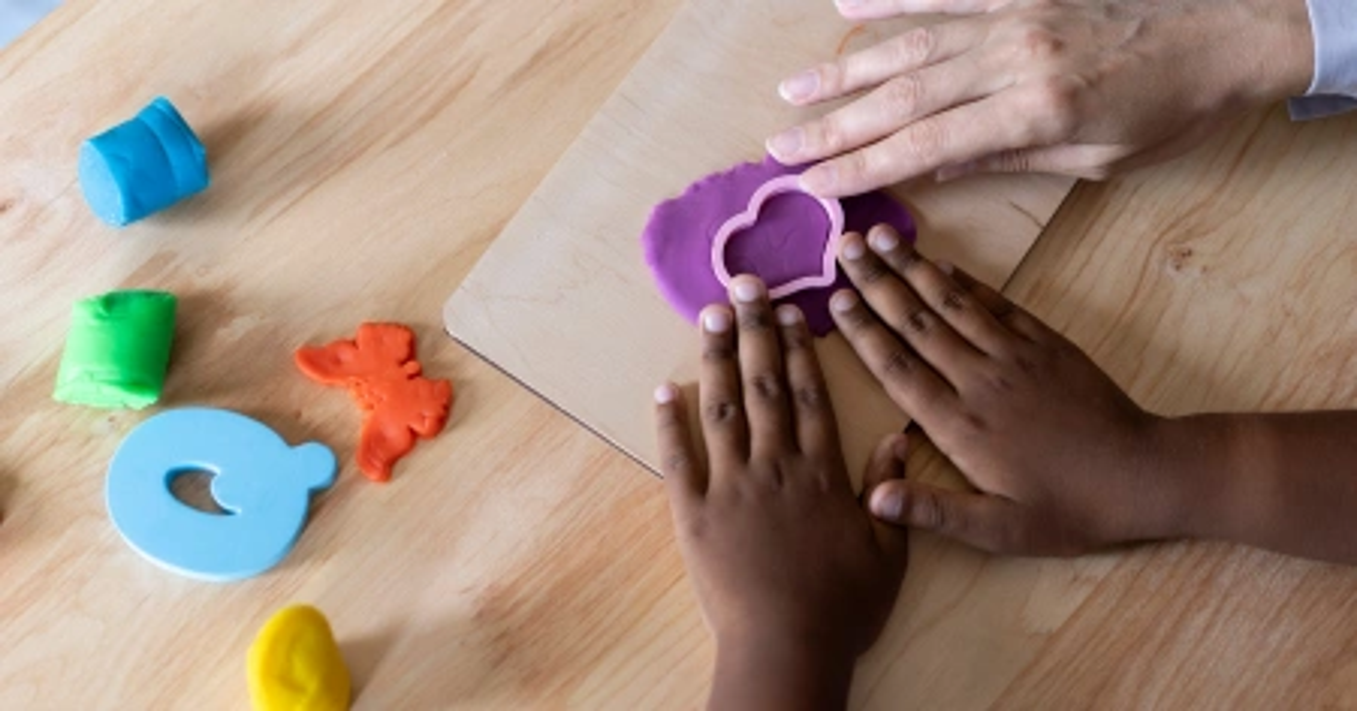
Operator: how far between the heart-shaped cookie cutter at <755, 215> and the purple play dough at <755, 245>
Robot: 0.5 inches
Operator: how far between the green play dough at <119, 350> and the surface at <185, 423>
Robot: 1.4 inches
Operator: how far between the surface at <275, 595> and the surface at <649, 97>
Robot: 9.6 inches
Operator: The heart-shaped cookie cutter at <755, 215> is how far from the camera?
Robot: 28.0 inches from the camera.
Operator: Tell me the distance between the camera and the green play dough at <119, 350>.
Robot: Around 26.4 inches.
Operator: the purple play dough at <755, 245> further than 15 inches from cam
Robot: yep
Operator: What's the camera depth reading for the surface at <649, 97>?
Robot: Close to 28.9 inches.
